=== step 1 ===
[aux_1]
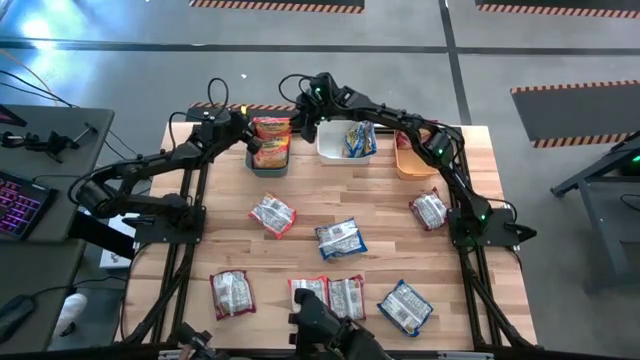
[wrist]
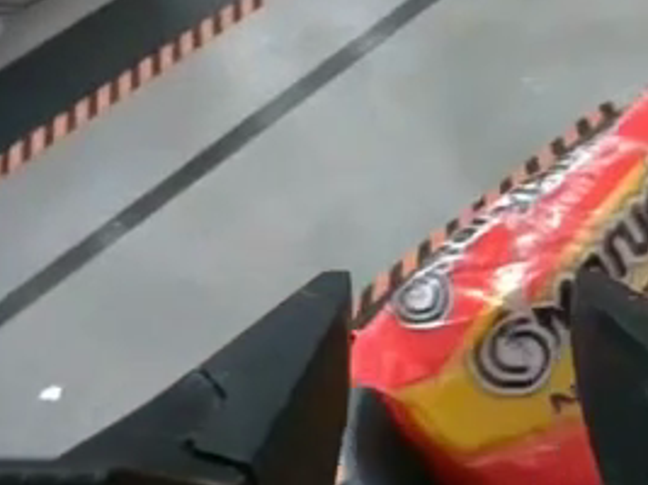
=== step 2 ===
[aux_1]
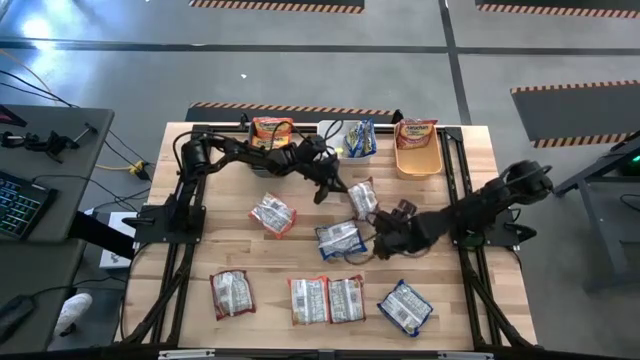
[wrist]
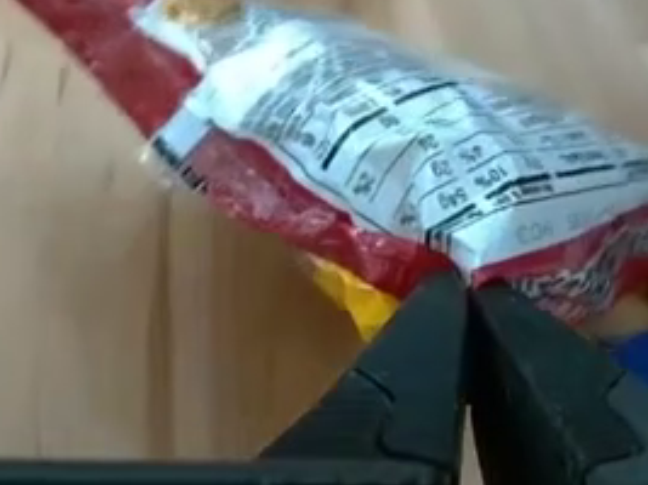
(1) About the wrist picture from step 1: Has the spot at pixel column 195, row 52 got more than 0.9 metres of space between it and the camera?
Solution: yes
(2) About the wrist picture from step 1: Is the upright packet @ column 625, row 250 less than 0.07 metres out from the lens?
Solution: no
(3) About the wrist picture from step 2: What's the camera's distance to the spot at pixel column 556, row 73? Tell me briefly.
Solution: That's 0.26 metres.
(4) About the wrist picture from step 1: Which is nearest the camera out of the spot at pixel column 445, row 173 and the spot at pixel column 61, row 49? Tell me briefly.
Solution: The spot at pixel column 445, row 173, it seems.
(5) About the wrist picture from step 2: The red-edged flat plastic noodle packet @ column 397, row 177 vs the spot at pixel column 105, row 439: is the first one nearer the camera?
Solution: yes
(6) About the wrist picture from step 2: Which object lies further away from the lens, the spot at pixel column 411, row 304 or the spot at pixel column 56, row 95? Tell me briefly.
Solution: The more distant is the spot at pixel column 56, row 95.
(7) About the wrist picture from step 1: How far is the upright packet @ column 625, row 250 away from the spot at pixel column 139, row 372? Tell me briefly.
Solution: My estimate is 1.39 metres.
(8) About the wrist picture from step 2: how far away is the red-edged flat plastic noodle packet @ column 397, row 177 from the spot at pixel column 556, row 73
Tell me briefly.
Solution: Close to 0.16 metres.
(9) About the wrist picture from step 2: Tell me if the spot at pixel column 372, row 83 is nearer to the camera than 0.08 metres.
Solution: no
